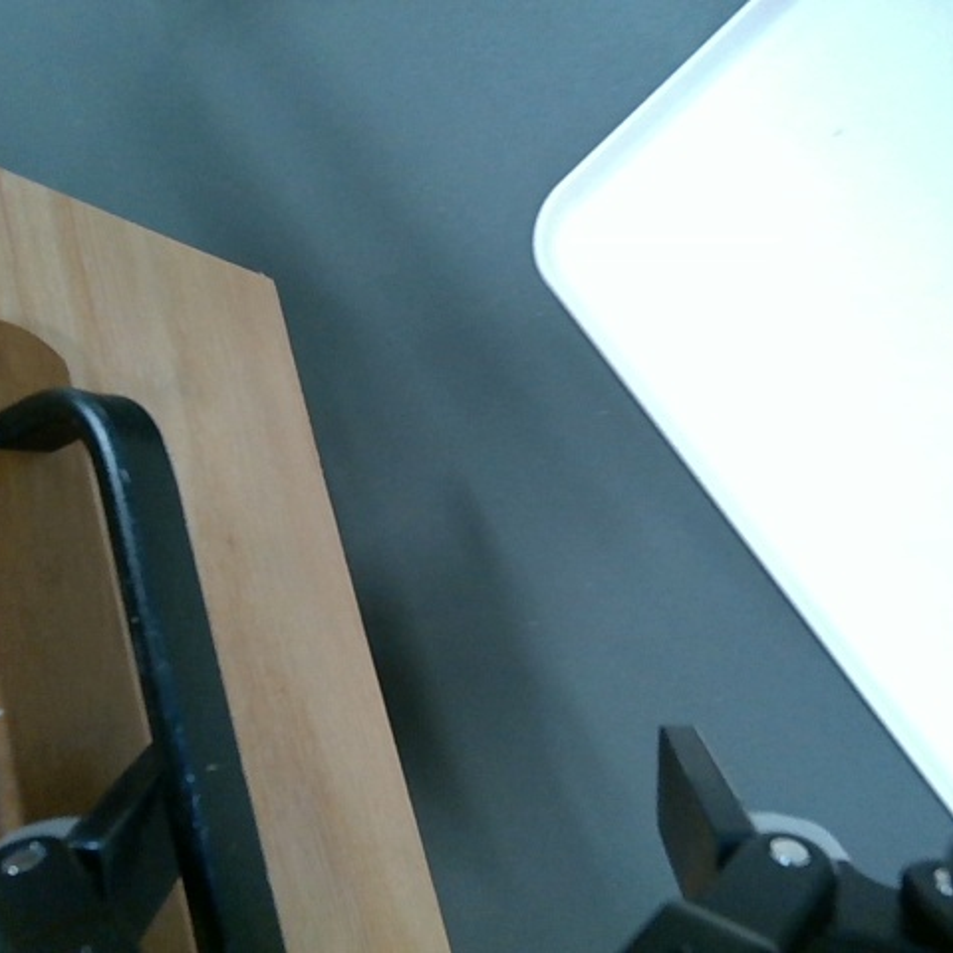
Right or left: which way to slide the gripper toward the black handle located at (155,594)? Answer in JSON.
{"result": "left"}
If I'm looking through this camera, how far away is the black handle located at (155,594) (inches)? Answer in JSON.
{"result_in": 5.1}
